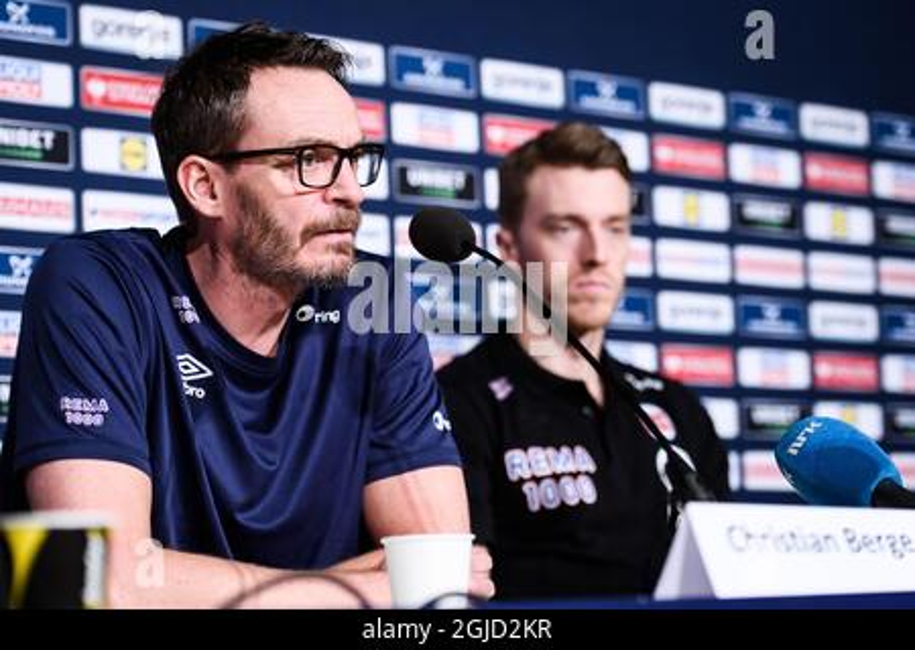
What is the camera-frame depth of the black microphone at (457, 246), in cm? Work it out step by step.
Edge pixels: (418, 210), (705, 501)
True size across the view ≈ 27.5 cm
Size in pixels = √((705 − 418)² + (501 − 210)²) = 409 px
Focal length ≈ 5440 px
Depth = focal length × true size / size in pixels = 5440 × 27.5 / 409 = 365.8 cm
